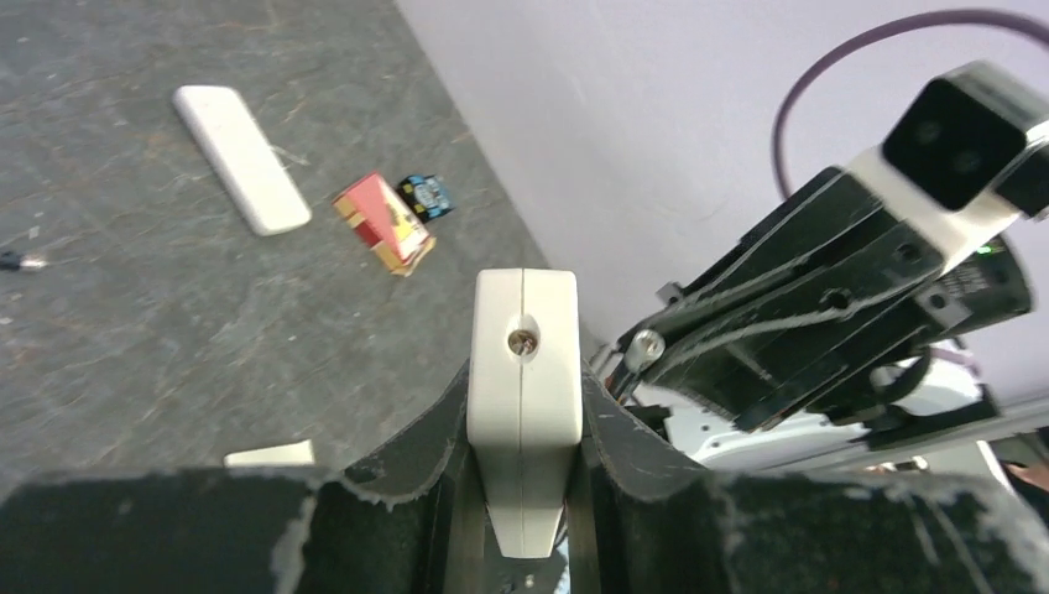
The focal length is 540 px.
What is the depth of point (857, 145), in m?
0.666
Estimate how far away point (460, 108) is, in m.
0.847
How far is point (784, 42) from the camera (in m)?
0.661
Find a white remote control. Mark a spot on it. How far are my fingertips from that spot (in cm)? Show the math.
Where the fingertips would meet: at (526, 365), depth ≈ 14.9 cm
White remote control: at (213, 110), depth ≈ 43.1 cm
Forward = object depth - fingertip depth = 43.1 - 14.9 = 28.2 cm
Right of the fingertips ≈ -25.8 cm
Down from the fingertips ≈ -17.1 cm
Straight-line distance = sqrt(forward^2 + right^2 + down^2) = sqrt(28.2^2 + (-25.8)^2 + (-17.1)^2) = 41.9 cm
